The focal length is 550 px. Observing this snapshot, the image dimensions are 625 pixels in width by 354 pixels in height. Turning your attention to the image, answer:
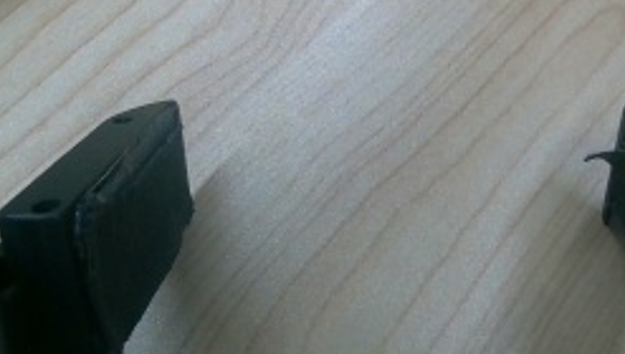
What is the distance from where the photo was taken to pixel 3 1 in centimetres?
12.6

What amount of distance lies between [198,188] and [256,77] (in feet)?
0.09

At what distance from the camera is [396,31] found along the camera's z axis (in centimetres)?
11.6

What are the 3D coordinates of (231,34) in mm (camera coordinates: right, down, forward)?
(-17, -31, 119)

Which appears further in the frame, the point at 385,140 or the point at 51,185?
the point at 385,140

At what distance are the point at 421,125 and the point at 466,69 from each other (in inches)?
0.65

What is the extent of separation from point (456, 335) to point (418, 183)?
2.8 centimetres

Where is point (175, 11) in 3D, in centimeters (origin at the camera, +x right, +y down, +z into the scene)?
(-3.0, -3.7, 12.2)

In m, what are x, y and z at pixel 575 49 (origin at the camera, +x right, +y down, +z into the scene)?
(0.056, -0.027, 0.111)

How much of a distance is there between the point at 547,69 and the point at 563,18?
1.4 centimetres

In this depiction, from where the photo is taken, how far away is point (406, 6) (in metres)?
0.12

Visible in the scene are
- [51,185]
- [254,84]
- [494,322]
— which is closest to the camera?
[51,185]

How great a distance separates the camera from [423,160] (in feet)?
0.34

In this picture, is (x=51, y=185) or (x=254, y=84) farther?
(x=254, y=84)

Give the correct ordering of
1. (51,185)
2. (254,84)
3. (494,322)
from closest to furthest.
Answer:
(51,185), (494,322), (254,84)

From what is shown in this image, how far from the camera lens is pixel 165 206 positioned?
0.09 m

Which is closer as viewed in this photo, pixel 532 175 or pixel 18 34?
pixel 532 175

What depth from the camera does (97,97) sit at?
4.52 inches

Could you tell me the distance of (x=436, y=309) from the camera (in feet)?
0.31

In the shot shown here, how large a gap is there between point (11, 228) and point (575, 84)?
0.10 meters

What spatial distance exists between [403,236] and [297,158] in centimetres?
2.5

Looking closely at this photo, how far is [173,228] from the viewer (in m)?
0.09

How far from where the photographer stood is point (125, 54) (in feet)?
0.39
